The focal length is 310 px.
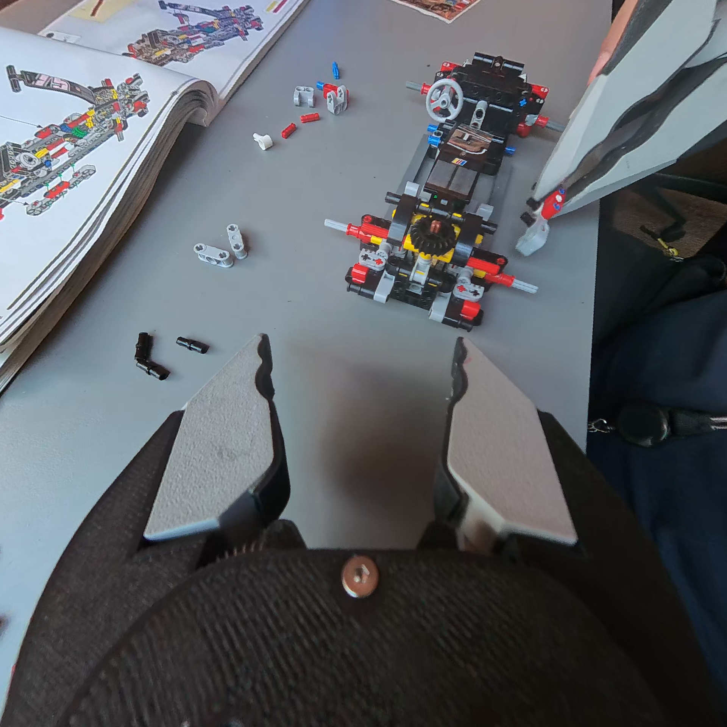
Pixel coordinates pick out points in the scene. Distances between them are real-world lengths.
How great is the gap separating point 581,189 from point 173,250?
258 mm

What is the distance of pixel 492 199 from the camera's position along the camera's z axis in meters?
0.228

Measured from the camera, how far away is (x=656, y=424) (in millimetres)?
188

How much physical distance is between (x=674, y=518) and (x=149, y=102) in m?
0.428

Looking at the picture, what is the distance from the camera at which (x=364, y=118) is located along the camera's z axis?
26.0 cm

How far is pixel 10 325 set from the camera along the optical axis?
15.2 cm

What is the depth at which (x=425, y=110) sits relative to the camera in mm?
268

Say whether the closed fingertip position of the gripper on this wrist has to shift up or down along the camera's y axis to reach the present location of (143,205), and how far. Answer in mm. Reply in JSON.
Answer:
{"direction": "up", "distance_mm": 94}

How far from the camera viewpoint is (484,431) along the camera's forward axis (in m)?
0.082

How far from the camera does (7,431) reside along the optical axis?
0.151 m

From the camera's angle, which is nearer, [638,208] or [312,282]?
[312,282]

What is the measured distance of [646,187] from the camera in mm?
1053

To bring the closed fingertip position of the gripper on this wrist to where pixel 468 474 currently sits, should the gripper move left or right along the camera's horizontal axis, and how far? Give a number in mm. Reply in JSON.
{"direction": "right", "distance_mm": 25}

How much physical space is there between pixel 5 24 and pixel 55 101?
19.2 centimetres

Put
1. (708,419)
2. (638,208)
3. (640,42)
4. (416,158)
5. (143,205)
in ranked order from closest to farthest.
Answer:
(640,42) → (708,419) → (143,205) → (416,158) → (638,208)

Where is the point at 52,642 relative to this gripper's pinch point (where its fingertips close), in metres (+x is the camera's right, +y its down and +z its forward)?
(-0.046, 0.057, -0.106)

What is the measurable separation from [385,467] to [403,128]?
273 mm

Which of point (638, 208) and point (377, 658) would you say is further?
point (638, 208)

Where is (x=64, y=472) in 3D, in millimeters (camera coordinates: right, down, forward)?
(-143, 52, 145)

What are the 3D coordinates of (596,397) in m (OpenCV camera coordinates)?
(0.180, 0.026, 0.236)

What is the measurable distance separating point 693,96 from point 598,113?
0.040 m

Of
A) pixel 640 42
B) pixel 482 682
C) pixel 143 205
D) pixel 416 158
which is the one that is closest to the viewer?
pixel 482 682

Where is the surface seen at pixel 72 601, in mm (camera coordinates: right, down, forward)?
(-48, 39, 50)

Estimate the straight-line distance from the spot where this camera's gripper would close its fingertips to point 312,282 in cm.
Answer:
6.4

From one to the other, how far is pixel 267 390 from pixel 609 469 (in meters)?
0.237

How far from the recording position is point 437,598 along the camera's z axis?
1.87 inches

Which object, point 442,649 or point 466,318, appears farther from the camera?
point 466,318
